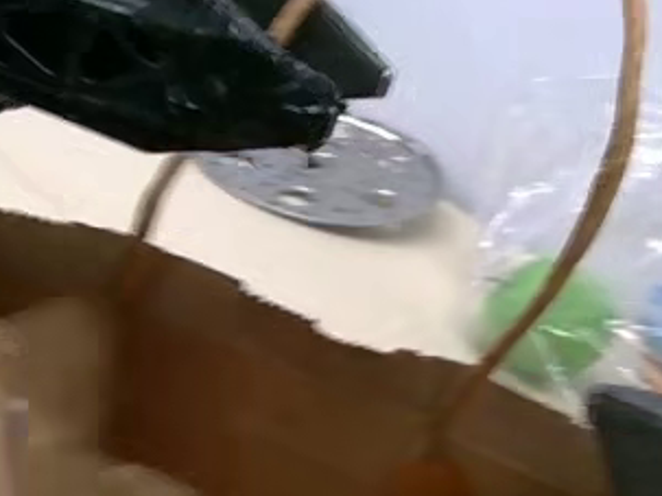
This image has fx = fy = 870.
Input: From where this photo was taken, how far away is the surface at (317, 138)? Reply in plain English.
Output: Maybe 11.6 cm.
Input: Between the surface at (182, 60) and the surface at (416, 158), which is further from where the shot was taken? Reply in plain English.
Output: The surface at (416, 158), it's more distant.
Input: Tell me the distance between the camera and the surface at (562, 363). Reply in plain English.
Output: About 49.9 cm from the camera.
